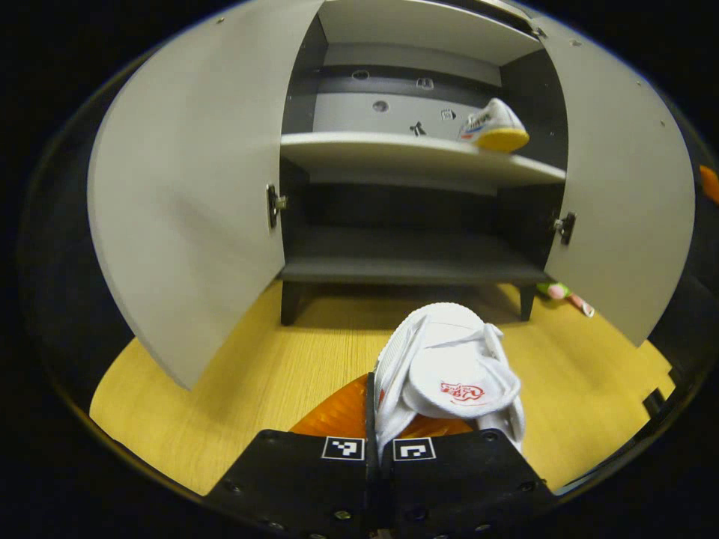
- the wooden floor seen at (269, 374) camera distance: 0.275 m
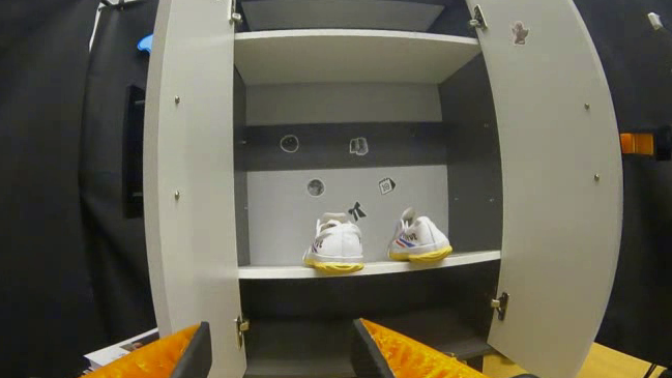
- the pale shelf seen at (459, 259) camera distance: 0.508 m
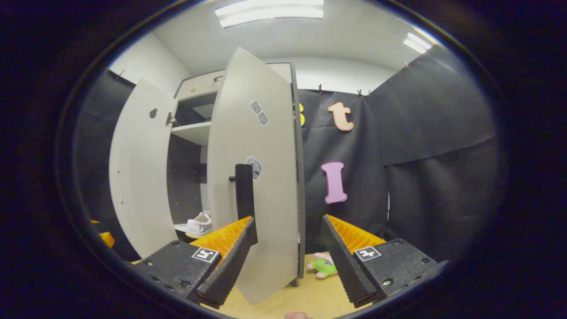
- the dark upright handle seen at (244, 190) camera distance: 0.201 m
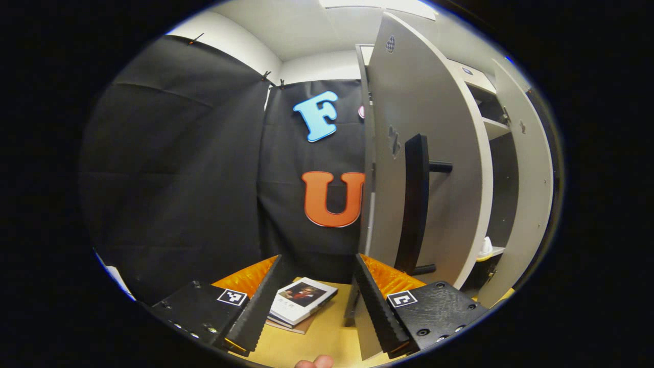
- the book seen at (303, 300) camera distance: 0.439 m
